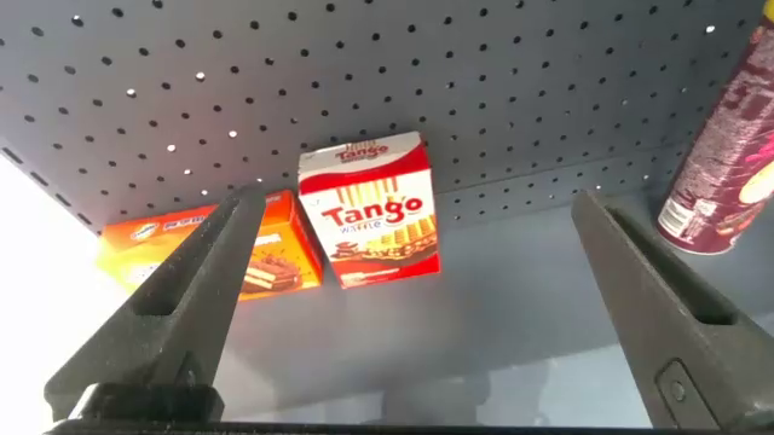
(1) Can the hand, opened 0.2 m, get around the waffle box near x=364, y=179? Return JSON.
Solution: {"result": true}
